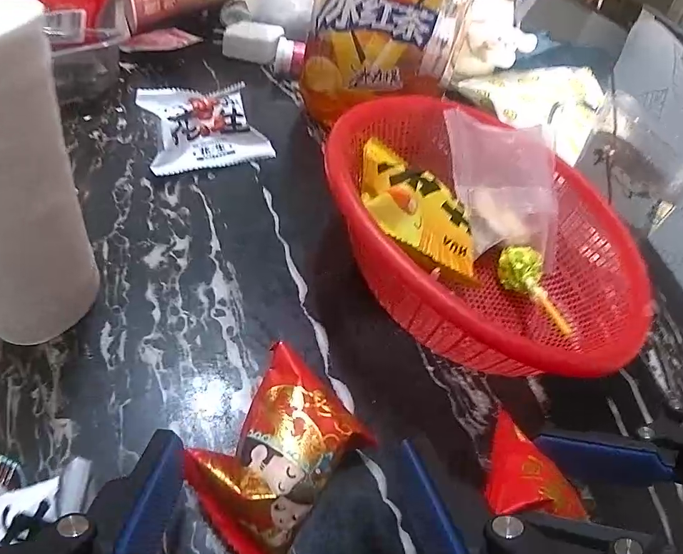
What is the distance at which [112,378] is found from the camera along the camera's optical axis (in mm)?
154

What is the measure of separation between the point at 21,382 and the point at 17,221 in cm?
7.1

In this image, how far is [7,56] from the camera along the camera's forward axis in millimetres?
80

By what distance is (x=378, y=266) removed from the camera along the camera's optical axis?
0.550 ft

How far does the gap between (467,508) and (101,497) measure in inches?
3.10

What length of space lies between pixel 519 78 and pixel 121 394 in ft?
1.419

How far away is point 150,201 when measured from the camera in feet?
0.725

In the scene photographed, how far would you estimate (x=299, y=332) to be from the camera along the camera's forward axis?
0.191 meters

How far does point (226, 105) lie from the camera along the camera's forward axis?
0.820 feet

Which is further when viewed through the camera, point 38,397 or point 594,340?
point 594,340

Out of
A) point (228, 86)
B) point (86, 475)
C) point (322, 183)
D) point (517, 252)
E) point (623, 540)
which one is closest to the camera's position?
point (623, 540)

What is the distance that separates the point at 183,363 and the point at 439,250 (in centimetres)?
12.9

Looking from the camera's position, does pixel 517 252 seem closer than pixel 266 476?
No

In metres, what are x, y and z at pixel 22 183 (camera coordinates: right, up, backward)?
(-0.099, 0.033, -0.110)

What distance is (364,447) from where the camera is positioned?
0.163 m

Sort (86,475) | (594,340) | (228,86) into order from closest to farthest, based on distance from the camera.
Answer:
(86,475), (594,340), (228,86)

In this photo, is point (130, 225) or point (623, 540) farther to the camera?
point (130, 225)

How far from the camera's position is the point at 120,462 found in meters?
0.134

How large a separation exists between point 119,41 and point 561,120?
0.323 metres

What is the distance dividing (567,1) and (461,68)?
6.247ft

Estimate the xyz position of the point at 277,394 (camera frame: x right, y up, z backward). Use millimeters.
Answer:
(-20, -37, -135)

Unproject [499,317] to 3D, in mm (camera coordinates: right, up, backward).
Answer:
(86, -20, -225)

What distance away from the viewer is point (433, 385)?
19.0 centimetres
